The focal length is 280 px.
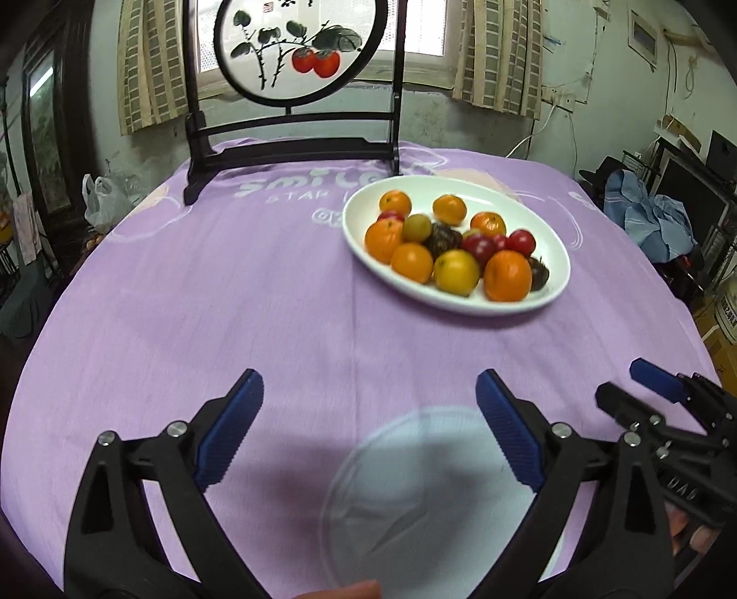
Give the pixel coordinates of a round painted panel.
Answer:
(295, 46)

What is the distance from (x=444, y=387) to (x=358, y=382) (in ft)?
0.20

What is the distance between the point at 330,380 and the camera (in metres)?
0.19

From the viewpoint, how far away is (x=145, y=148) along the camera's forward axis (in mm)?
834

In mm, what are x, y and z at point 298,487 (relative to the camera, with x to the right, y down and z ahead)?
(-41, 115, 134)

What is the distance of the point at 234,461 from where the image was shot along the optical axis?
140mm

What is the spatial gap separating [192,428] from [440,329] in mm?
192

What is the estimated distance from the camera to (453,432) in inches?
6.38

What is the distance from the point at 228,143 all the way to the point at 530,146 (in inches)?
43.55

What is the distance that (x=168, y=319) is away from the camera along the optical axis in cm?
21.1

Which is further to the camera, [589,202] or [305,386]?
[589,202]

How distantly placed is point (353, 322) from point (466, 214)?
22.2 cm

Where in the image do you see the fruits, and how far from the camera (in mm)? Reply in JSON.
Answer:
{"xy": [454, 255], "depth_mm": 221}

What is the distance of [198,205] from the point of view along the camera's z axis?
360 millimetres

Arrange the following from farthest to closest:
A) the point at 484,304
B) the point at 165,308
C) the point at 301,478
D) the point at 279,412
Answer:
1. the point at 165,308
2. the point at 484,304
3. the point at 279,412
4. the point at 301,478

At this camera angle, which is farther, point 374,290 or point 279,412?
point 374,290

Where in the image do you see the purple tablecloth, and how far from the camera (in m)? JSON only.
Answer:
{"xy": [231, 300], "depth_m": 0.233}

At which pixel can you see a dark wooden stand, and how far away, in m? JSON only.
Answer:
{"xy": [295, 148], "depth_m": 0.412}

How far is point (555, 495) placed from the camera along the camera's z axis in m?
0.04

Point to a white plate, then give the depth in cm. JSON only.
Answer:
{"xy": [551, 235], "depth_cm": 28.8}

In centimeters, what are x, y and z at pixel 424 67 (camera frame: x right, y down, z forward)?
(20.2, -81.1, 77.2)

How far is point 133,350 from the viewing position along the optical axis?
0.598 ft
